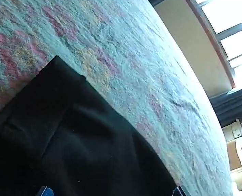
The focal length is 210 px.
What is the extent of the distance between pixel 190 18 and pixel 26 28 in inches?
132.95

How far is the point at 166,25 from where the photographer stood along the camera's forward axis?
10.571ft

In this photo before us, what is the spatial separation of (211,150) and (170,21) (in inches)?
110.29

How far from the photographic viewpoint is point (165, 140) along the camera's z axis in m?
0.406

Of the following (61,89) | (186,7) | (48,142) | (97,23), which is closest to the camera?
(48,142)

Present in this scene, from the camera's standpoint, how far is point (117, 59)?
387 millimetres

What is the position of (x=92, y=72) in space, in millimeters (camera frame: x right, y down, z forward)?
(-40, -36, 291)

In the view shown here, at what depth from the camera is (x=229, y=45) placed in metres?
3.203

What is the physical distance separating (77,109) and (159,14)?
132.15 inches

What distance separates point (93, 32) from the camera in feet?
1.176

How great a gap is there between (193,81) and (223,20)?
8.325ft

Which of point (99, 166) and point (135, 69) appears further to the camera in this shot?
point (135, 69)

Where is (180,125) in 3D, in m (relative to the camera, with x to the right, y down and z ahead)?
(0.161, 0.070, 0.548)

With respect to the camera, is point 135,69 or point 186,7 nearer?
point 135,69

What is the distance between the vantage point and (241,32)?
121.04 inches

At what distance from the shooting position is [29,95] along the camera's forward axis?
0.566 ft

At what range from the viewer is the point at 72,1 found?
34.9cm

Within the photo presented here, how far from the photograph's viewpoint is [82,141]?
0.193 meters

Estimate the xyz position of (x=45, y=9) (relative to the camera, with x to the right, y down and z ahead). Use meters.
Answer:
(-0.106, -0.132, 0.270)

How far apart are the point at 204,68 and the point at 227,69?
0.403 metres

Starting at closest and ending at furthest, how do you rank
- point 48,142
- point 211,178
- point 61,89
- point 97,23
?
point 48,142 < point 61,89 < point 97,23 < point 211,178

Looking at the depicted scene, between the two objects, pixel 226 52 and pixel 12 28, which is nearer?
pixel 12 28

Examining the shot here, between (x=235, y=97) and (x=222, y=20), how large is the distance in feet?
4.352
